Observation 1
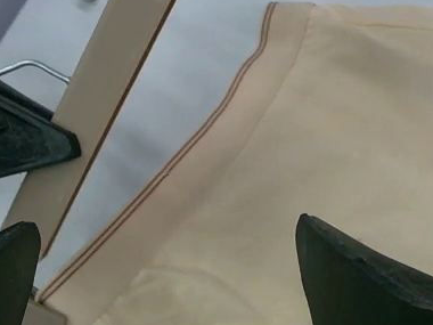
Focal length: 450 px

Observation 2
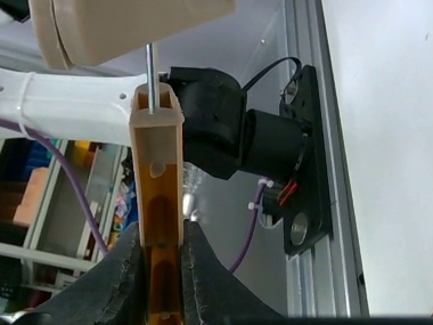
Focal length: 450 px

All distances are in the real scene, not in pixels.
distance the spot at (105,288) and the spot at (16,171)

143.9 centimetres.

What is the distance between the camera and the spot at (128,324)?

7.3 centimetres.

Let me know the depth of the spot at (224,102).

40.3 centimetres.

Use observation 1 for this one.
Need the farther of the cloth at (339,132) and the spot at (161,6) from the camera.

The cloth at (339,132).

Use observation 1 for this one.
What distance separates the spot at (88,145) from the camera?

21.8 centimetres.

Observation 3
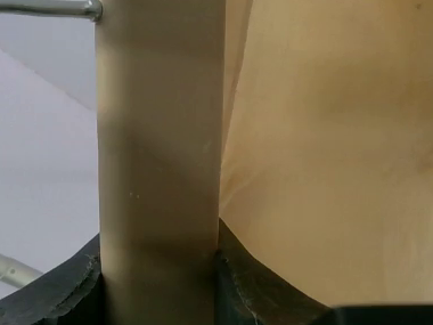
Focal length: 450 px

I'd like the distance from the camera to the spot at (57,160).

61.5 centimetres.

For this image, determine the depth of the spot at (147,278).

9.8 centimetres.

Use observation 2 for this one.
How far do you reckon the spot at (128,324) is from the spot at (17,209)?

135.7 centimetres.

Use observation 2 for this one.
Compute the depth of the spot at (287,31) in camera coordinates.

60.2 centimetres.

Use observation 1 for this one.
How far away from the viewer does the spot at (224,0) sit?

38.9 centimetres.

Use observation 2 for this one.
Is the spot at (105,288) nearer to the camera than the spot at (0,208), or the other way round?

The spot at (105,288).

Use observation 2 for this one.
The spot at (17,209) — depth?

129.6 centimetres.

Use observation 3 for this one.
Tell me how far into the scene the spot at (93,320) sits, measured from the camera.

8.4 centimetres.

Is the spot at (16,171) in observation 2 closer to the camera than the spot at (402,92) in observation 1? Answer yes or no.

No.

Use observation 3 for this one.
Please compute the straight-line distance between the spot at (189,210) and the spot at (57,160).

55.8 centimetres.

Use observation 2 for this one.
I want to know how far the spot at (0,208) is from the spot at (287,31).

107.1 centimetres.

